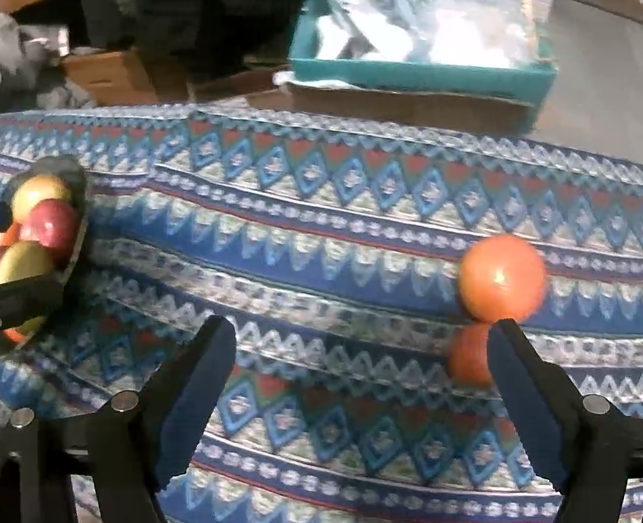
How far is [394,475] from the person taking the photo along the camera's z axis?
0.783 feet

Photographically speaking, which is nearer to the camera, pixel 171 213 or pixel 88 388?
pixel 88 388

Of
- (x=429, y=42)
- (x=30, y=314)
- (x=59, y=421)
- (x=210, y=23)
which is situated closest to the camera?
(x=59, y=421)

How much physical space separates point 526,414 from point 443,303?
0.709 ft

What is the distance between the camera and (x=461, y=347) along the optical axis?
249 millimetres

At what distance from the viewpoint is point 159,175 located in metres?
0.339

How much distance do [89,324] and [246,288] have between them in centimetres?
14.3

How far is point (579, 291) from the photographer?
0.273m

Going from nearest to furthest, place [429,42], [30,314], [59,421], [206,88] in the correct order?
1. [59,421]
2. [30,314]
3. [429,42]
4. [206,88]

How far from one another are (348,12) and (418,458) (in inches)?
20.53

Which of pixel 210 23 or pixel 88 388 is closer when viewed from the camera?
pixel 88 388

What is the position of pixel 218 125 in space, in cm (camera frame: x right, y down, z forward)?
(-10.4, -13.1, 36.1)

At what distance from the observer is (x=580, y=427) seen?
6.4 cm

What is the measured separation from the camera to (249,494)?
0.780ft

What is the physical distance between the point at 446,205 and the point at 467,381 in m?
0.149

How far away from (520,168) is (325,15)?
1.372ft

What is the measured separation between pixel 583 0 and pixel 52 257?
1764 millimetres

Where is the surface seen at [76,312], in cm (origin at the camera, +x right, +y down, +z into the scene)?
(-21.2, 4.9, 29.0)

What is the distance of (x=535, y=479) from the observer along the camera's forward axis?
219mm

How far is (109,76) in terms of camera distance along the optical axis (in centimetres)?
82.0

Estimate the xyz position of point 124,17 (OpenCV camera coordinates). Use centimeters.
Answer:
(-37.7, -42.9, 54.8)

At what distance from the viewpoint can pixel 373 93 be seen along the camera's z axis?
0.464 metres

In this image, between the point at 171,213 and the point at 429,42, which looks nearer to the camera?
the point at 171,213
